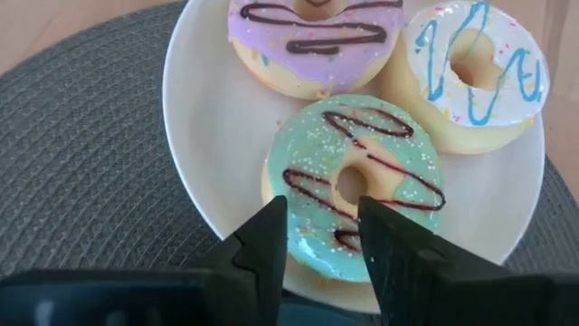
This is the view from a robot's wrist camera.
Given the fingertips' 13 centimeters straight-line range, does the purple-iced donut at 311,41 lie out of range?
No
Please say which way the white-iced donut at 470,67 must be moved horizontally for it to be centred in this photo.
Left
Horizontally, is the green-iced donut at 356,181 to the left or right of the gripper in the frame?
Right
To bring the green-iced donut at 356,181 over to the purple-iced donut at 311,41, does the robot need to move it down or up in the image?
Up
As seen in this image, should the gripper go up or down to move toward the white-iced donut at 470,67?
Up
